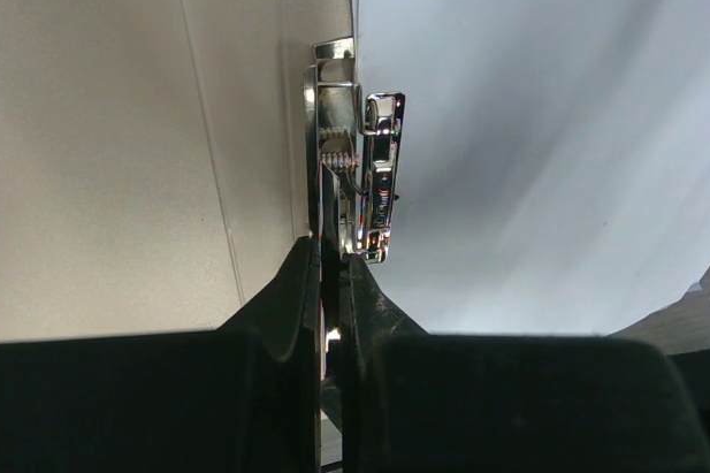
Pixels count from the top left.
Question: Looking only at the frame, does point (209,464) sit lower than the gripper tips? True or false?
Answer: true

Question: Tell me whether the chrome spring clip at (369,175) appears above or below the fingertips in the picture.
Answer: above

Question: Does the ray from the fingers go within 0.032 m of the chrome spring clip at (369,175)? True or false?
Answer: true

